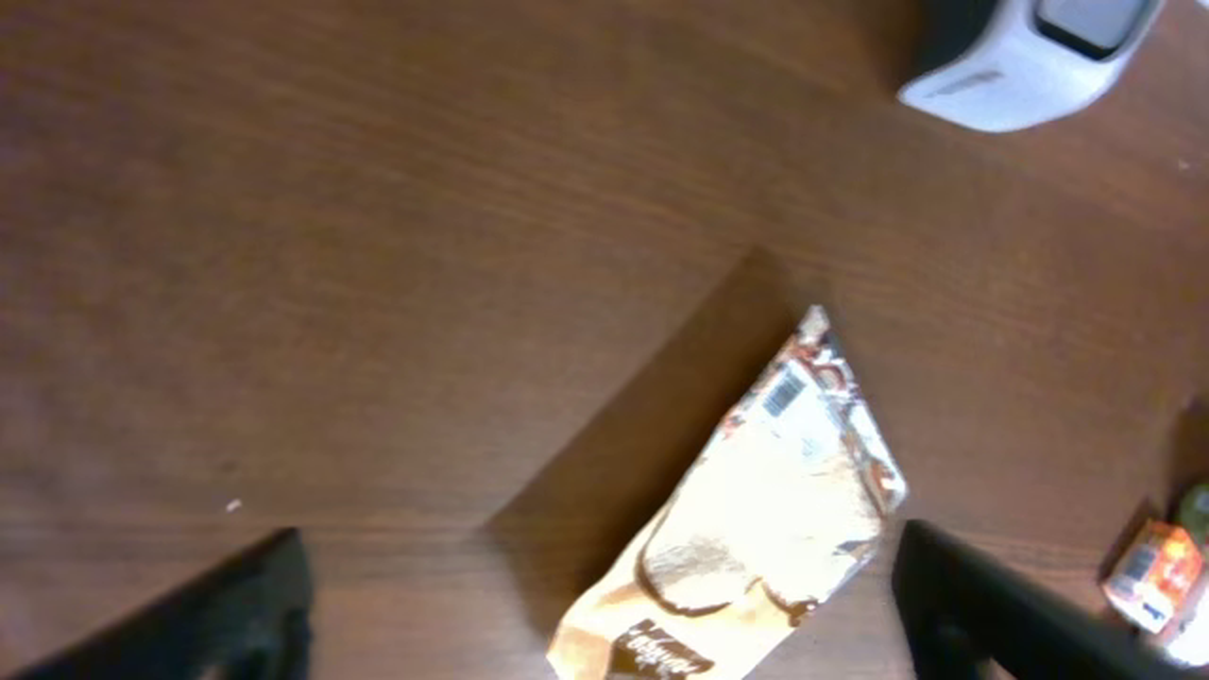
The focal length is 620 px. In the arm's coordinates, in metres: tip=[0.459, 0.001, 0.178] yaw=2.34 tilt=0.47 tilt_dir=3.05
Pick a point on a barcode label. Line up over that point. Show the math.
Barcode label: pixel (790, 386)
Spot straight below the gripper: (448, 353)
Offset right in the picture ≈ 0.169 m
Offset up in the picture ≈ -0.023 m
Picture right, in the arm's axes = (cos(yaw), sin(yaw)) = (cos(2.34), sin(2.34)) = (-0.696, 0.718)
Picture up, in the arm's axes = (-sin(yaw), cos(yaw)) = (-0.718, -0.696)
Move = offset right × picture right + offset up × picture up = 0.169 × (-0.696, 0.718) + (-0.023) × (-0.718, -0.696) = (-0.101, 0.137) m
Goal = tip + move = (0.459, 0.001) + (-0.101, 0.137) = (0.358, 0.138) m
Distance to move = √((-0.101)² + 0.137²) = 0.170 m
Lined up to begin with (within 0.02 m)? 0.170 ≥ 0.02, so no
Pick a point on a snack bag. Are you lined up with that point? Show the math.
Snack bag: pixel (762, 535)
Spot straight below the gripper: (448, 353)
Offset right in the picture ≈ 0.153 m
Offset up in the picture ≈ -0.101 m
Picture right, in the arm's axes = (cos(yaw), sin(yaw)) = (cos(2.34), sin(2.34)) = (-0.696, 0.718)
Picture up, in the arm's axes = (-sin(yaw), cos(yaw)) = (-0.718, -0.696)
Move = offset right × picture right + offset up × picture up = 0.153 × (-0.696, 0.718) + (-0.101) × (-0.718, -0.696) = (-0.034, 0.180) m
Goal = tip + move = (0.459, 0.001) + (-0.034, 0.180) = (0.425, 0.181) m
Distance to move = √((-0.034)² + 0.180²) = 0.183 m
Lined up (within 0.02 m)? 0.183 ≥ 0.02, so no
